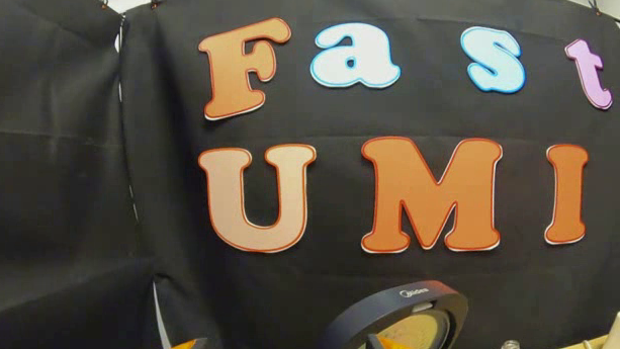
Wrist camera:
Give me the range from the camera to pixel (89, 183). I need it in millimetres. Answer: I'd say 674 millimetres.
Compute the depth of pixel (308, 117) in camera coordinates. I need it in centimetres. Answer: Looks like 78.7 centimetres.
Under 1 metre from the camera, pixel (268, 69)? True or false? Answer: true
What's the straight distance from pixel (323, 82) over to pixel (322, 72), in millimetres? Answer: Somewhere around 33 millimetres.
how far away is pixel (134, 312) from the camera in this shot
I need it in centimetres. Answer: Around 70.0 centimetres.
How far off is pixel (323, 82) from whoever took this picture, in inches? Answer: Around 31.3 inches.
